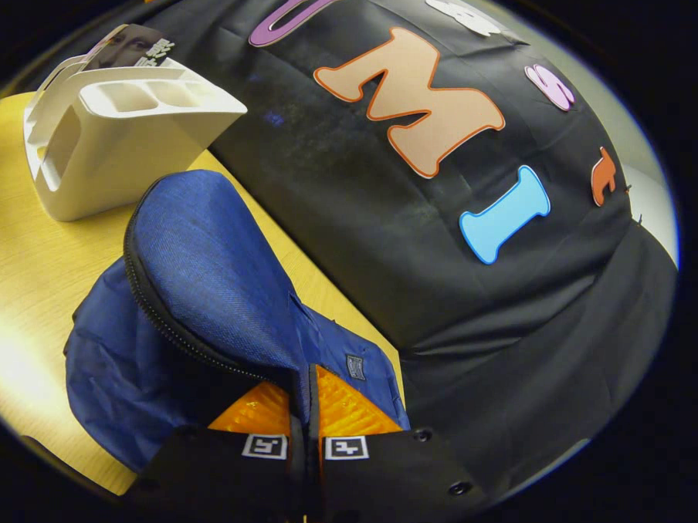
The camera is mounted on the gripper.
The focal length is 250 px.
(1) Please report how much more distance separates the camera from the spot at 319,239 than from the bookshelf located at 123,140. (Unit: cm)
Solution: ~47.6 centimetres
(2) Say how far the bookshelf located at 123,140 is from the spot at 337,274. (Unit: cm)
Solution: ~55.3 centimetres
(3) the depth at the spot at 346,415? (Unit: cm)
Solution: ~8.7 centimetres
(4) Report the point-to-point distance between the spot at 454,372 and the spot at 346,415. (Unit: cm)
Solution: ~82.4 centimetres
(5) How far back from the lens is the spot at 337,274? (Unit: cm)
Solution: ~62.3 centimetres
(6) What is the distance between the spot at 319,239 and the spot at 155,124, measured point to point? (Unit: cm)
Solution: ~47.1 centimetres
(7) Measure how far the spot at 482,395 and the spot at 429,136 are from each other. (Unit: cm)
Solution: ~87.7 centimetres
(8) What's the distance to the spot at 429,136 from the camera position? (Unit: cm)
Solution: ~47.0 centimetres
